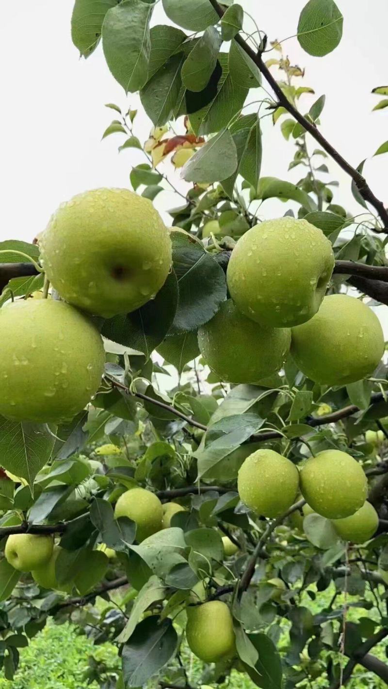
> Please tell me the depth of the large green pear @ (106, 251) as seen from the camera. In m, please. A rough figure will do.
0.56
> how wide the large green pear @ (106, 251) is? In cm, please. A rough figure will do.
9
